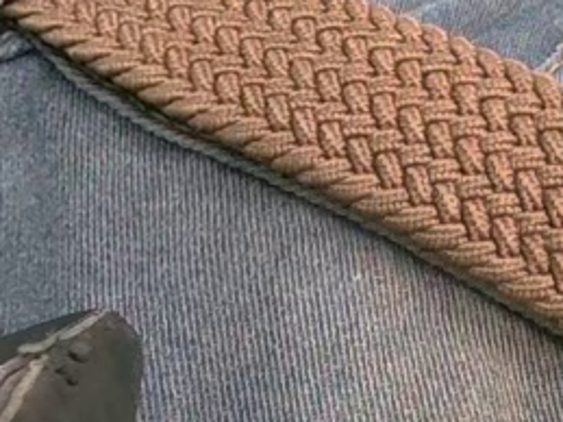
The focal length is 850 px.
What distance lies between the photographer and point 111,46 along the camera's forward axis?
137mm

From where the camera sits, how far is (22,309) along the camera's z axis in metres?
0.124

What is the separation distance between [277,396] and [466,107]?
0.051 m

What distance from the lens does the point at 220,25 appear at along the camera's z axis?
0.461 ft

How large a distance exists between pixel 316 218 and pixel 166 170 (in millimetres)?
25

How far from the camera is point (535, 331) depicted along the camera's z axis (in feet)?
0.397

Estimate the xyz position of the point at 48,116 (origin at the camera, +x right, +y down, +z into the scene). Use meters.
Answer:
(-0.036, -0.015, 0.139)

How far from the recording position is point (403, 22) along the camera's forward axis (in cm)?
13.7

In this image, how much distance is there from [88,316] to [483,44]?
102 millimetres

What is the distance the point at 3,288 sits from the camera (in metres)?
0.125

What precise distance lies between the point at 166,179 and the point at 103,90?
1.7 centimetres

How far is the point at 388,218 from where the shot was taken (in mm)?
124

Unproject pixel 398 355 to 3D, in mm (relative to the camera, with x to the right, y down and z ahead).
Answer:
(17, 21, 120)

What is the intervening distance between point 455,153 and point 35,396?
0.074 metres

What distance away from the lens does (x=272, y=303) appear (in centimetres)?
12.6

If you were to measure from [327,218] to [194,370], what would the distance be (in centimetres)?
3.1

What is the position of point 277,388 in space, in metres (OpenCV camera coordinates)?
(-0.001, 0.024, 0.118)

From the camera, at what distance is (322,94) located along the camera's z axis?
0.439 ft
